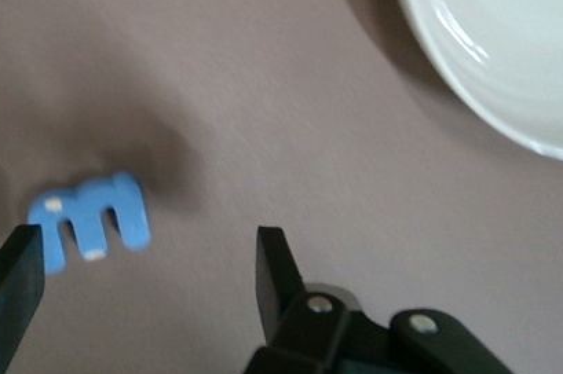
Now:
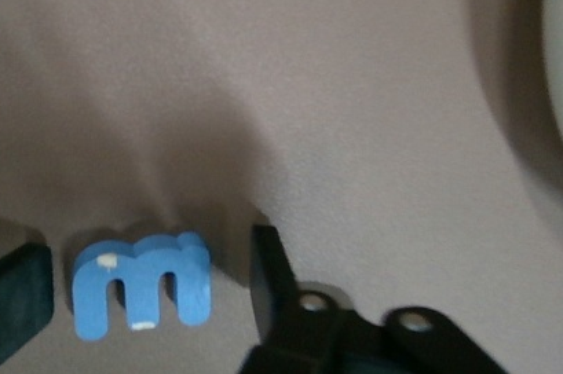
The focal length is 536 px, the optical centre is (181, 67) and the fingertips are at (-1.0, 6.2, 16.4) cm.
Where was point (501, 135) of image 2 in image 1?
[379, 52]
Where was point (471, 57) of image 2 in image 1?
out of view
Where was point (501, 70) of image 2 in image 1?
out of view
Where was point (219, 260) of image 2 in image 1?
[152, 192]
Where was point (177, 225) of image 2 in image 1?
[106, 165]
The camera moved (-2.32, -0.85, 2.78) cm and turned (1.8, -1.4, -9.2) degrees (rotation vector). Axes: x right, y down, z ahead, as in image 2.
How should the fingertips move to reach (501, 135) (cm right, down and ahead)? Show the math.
In image 1: (379, 52)
Lens distortion: small
With the camera's turn undone = (379, 52) rotated by (-1.8, 1.4, 9.2) degrees = (393, 102)
Disparity in x = 393 − 501 = -108 px
Pixels from centre = 393 − 181 = 212 px
Depth = (focal length × move right − pixels from centre × move ahead) ÷ disparity = (536 × (-2.32) − 212 × 2.78) ÷ (-108) = (-1243.52 − 589.36) ÷ (-108) = -1832.88 ÷ (-108) = 17.0 cm
Right of the camera = (x − centre x) × depth ÷ focal length = (501 − 181) × 17.0 ÷ 536 = 10.1 cm
Down from the camera = (y − centre y) × depth ÷ focal length = (135 − 67) × 17.0 ÷ 536 = 2.2 cm
From the fingertips = (right, down, depth) − fingertips = (10.1, 2.2, 17.0) − (-1.0, 6.2, 16.4) = (11.1, -4.0, 0.6) cm
If I closed now, would that point be between the fingertips? no
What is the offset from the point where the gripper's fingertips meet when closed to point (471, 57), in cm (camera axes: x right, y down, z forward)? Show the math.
In image 1: out of view, so can't triangulate
Depth ≈ 15.6 cm
Right of the camera = (x − centre x) × depth ÷ focal length = (471 − 181) × 15.6 ÷ 536 = 8.4 cm
Down from the camera = (y − centre y) × depth ÷ focal length = (57 − 67) × 15.6 ÷ 536 = -0.3 cm
From the fingertips = (right, down, depth) − fingertips = (8.4, -0.3, 15.6) − (-1.0, 6.2, 16.4) = (9.4, -6.5, -0.8) cm
If I closed now, would that point be between the fingertips? no
